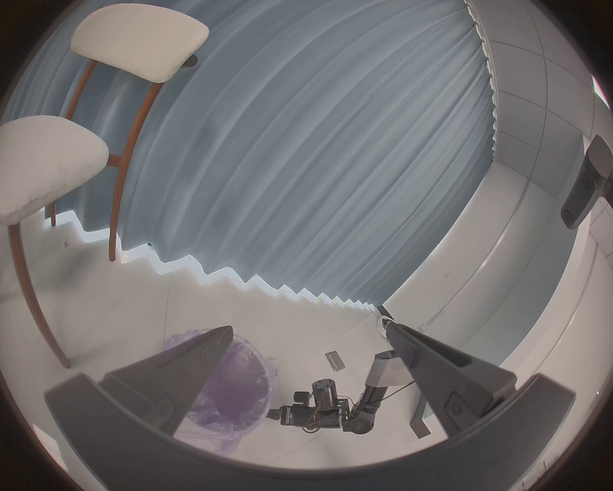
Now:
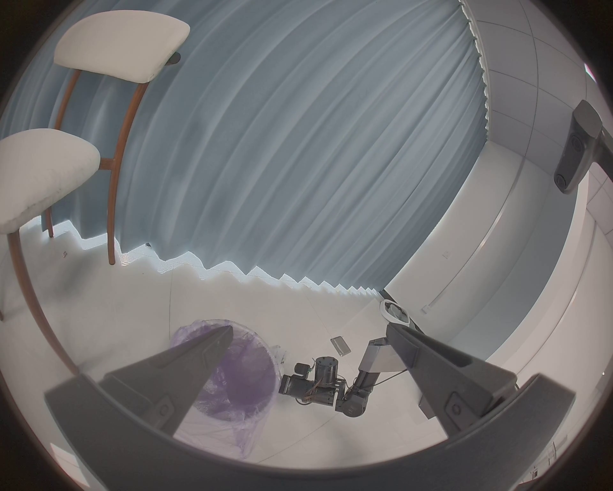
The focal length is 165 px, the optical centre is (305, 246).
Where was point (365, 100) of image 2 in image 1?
[376, 117]
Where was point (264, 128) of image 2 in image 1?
[275, 139]
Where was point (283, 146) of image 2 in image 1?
[293, 158]
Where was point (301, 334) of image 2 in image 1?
[296, 347]
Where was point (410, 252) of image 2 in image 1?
[410, 270]
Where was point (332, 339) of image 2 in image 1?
[327, 354]
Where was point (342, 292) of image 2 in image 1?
[338, 304]
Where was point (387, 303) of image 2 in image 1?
[384, 319]
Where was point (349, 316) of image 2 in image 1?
[346, 331]
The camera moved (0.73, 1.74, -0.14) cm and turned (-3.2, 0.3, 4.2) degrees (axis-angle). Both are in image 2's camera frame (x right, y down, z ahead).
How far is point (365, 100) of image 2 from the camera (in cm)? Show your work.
Same point in image 1: (376, 117)
Lens distortion: too large to triangulate
Estimated depth ~ 58.7 cm
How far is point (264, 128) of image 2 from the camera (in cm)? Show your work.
Same point in image 1: (275, 139)
Lens distortion: too large to triangulate
Estimated depth ~ 53.1 cm
